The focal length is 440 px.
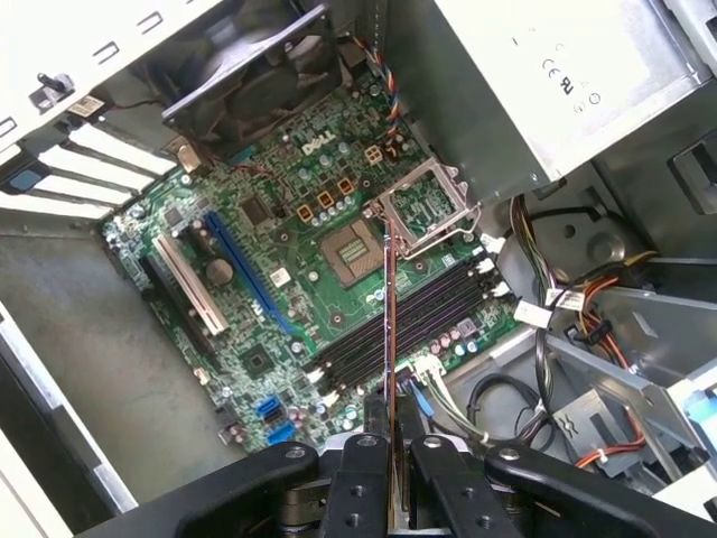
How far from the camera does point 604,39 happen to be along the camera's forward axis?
192mm

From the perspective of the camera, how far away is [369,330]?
338 millimetres

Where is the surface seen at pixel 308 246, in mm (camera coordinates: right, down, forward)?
(-39, -21, 341)

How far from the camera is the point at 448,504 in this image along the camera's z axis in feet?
0.283

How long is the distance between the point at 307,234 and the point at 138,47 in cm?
17.9

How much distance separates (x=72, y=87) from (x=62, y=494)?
0.577 ft

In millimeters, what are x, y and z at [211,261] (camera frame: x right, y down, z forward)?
(-114, -9, 342)

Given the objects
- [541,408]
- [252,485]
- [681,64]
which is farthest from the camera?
[541,408]

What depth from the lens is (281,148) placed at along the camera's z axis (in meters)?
0.338

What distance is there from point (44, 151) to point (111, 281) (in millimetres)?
130

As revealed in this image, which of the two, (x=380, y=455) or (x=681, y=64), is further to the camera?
(x=681, y=64)

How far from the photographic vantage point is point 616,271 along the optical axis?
0.962 ft

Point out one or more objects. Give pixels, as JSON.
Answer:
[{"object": "ram", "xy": [390, 325]}]

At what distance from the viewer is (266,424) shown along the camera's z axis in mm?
349

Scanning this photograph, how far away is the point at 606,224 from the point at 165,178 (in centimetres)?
34.6

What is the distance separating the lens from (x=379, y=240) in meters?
0.340

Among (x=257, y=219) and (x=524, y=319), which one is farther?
(x=257, y=219)

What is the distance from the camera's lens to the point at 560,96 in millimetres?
193
